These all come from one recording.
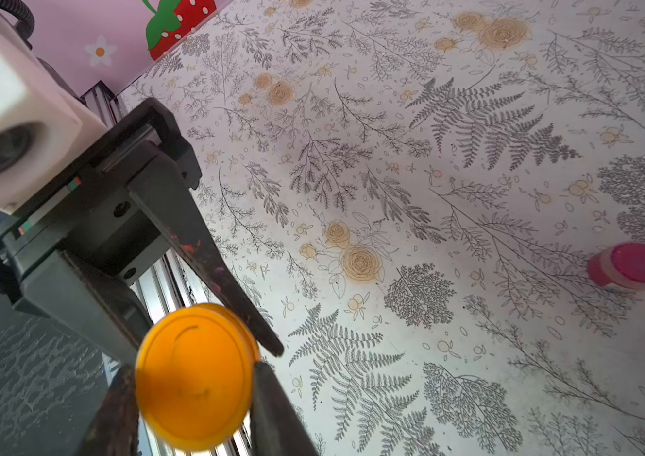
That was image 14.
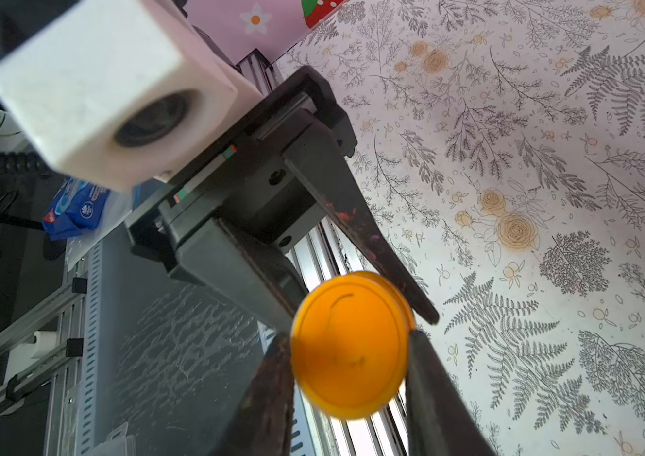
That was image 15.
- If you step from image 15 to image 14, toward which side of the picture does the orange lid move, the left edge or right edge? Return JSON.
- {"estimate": "left edge"}
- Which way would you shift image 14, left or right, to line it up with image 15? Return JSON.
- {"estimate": "right"}
